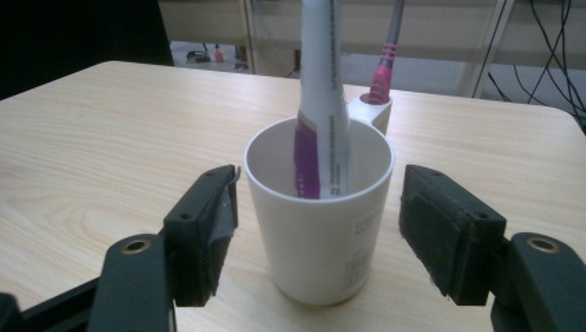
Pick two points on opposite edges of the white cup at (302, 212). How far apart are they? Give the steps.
Actual size ≈ 6.3 cm
Endpoints: (256, 211), (382, 214)
Apparent size = √((382 − 256)² + (214 − 211)²) = 126 px
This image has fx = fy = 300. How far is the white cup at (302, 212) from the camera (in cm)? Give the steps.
Depth = focal length × actual size / apparent size = 300 × 6.3 / 126 = 15.0 cm
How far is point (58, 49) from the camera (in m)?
1.20
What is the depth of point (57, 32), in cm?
118.0
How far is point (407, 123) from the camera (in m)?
0.36
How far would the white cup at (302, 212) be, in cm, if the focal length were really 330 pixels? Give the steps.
Depth = focal length × actual size / apparent size = 330 × 6.3 / 126 = 16.5 cm
